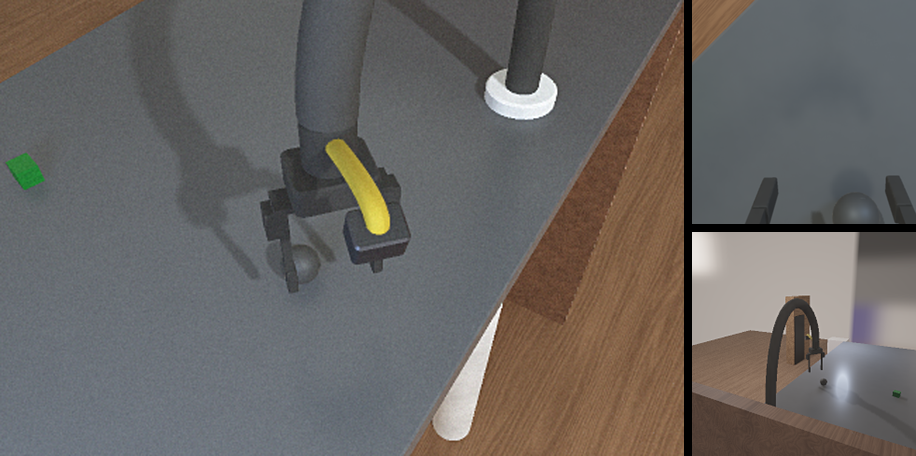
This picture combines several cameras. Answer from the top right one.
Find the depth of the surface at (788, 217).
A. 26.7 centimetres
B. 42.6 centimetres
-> A.
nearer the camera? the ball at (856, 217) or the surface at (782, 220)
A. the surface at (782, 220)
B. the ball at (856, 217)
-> B.
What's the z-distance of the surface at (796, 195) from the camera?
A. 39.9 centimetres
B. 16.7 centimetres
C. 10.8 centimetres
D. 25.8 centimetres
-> D.
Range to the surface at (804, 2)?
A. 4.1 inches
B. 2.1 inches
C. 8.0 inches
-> C.
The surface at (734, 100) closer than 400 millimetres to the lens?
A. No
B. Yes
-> B.
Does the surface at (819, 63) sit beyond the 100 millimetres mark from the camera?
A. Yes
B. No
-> A.
